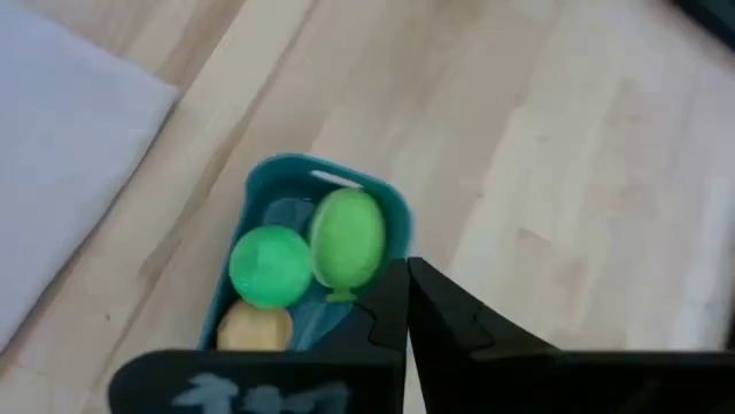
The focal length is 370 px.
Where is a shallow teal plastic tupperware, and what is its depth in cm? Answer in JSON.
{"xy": [292, 179], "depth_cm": 23.3}
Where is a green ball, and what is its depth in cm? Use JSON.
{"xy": [271, 253], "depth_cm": 20.5}
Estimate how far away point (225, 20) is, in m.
0.27
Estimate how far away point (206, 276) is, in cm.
24.3
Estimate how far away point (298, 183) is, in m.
0.24
